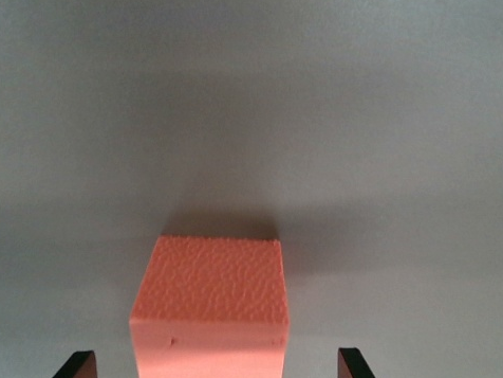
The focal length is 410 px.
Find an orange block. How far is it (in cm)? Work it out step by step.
Pixel: (210, 313)
Edge pixels: (130, 329), (287, 335)
Size in the image = √((287 − 130)² + (335 − 329)²) = 157 px
True size ≈ 6.2 cm
Distance = focal length × true size / size in the image = 410 × 6.2 / 157 = 16.2 cm
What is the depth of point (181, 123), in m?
0.181
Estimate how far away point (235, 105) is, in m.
0.176
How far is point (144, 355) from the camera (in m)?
0.165
